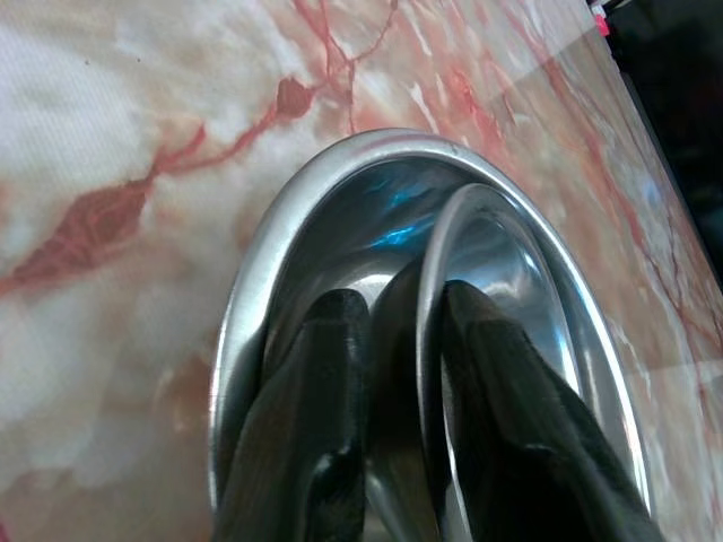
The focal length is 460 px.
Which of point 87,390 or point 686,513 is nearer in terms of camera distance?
point 87,390

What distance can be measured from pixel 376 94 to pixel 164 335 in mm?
152

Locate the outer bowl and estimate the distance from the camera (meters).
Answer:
[338,169], 0.117 meters

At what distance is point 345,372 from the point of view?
66 millimetres

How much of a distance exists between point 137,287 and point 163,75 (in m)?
0.070

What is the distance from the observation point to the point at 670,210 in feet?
2.104

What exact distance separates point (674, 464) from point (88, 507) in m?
0.364

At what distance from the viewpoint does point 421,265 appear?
3.85 inches

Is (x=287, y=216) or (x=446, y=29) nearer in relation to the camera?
(x=287, y=216)

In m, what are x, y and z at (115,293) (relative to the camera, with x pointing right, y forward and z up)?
(-0.059, 0.108, -0.005)

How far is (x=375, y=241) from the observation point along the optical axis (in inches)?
5.84

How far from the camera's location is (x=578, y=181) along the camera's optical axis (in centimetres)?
37.7

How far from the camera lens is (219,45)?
15.8 centimetres

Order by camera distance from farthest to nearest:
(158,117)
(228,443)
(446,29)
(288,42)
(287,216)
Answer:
1. (446,29)
2. (288,42)
3. (158,117)
4. (287,216)
5. (228,443)

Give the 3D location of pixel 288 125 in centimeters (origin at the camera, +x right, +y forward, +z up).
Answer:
(-2.7, 16.7, 5.4)

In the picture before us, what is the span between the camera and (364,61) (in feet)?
0.705

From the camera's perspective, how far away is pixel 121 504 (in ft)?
0.311

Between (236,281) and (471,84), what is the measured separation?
0.812ft
